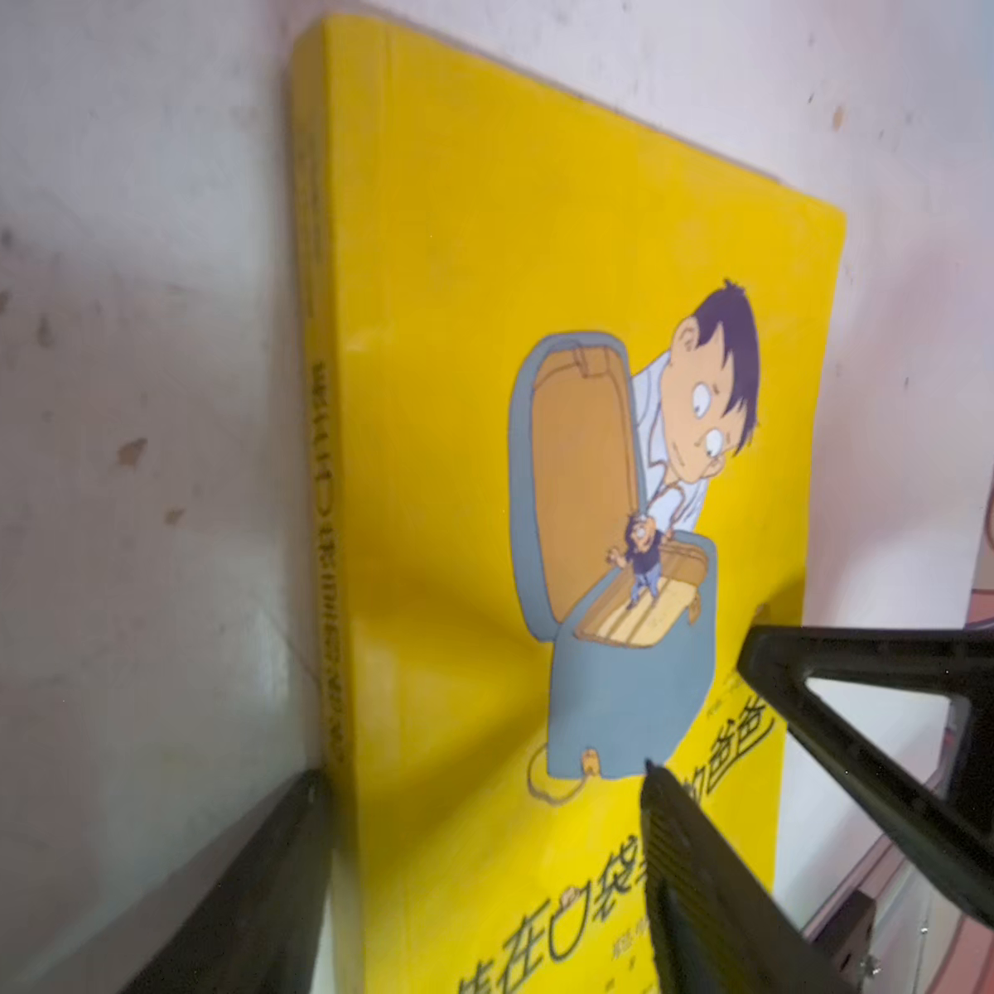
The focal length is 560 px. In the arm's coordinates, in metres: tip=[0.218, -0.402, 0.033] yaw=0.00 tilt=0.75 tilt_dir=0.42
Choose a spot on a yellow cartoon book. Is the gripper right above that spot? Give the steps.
Yellow cartoon book: pixel (570, 287)
Where the gripper would land: (464, 787)
Offset right in the image ~ 0.024 m
Offset up in the image ~ 0.081 m
Image right, in the arm's axes = (cos(yaw), sin(yaw)) = (cos(0.00), sin(0.00)) = (1.000, 0.000)
Image up, in the arm's axes = (-sin(yaw), cos(yaw)) = (0.000, 1.000)
Move = offset right * image right + offset up * image up = 0.024 * (1.000, 0.000) + 0.081 * (0.000, 1.000) = (0.024, 0.081) m
New position = tip + move = (0.218, -0.402) + (0.024, 0.081) = (0.242, -0.321) m
Distance to move = sqrt(0.024**2 + 0.081**2) = 0.084 m
Lined up (within 0.02 m)? 0.084 >= 0.02, so no
